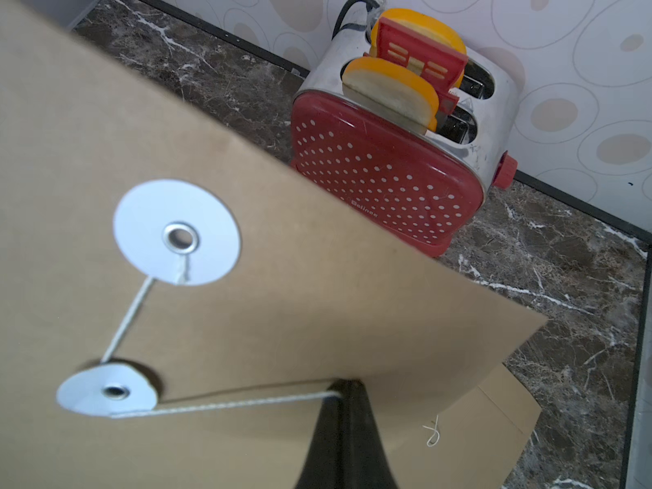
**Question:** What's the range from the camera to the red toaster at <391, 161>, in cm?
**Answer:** ~28.3 centimeters

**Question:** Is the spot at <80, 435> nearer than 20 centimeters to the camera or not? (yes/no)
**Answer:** yes

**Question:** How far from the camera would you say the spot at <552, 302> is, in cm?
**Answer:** ~41.4 centimeters

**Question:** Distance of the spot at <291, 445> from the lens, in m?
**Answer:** ~0.110 meters

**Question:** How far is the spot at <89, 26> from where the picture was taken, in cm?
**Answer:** ~54.8 centimeters

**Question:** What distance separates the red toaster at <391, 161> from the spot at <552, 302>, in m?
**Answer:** ~0.365 meters

